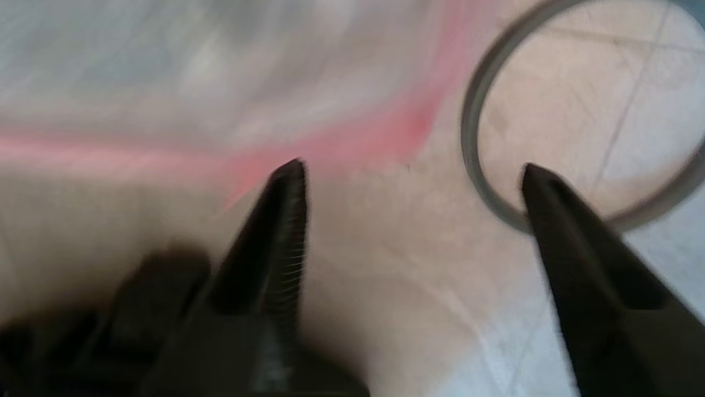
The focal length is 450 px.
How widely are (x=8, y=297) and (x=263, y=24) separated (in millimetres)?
450

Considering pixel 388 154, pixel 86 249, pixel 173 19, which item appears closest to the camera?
pixel 173 19

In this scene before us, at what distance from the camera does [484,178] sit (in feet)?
1.450

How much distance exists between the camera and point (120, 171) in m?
0.459

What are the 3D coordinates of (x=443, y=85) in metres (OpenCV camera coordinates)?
(0.082, -0.101, 0.396)

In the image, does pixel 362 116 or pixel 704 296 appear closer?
pixel 362 116

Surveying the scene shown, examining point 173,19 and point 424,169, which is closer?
point 173,19

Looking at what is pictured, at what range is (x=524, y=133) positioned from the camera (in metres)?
0.415

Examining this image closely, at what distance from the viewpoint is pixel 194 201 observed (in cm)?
47.3

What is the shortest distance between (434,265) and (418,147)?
147mm

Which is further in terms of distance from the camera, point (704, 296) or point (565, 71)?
point (704, 296)

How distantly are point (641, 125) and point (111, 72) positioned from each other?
0.485 m

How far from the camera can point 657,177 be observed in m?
0.432

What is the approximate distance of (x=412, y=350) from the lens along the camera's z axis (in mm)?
574

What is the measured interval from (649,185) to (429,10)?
28.8 cm

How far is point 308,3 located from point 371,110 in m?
0.106

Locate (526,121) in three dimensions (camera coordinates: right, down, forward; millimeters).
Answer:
(163, -72, 409)

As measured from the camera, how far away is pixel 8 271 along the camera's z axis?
52.5 cm

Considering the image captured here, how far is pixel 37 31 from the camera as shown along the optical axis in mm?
387

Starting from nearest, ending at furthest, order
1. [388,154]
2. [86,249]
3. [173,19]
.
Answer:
[173,19], [388,154], [86,249]

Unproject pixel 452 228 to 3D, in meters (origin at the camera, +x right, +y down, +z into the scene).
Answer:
(0.108, 0.032, 0.475)

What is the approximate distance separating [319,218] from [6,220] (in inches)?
12.90

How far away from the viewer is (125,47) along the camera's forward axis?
15.35 inches
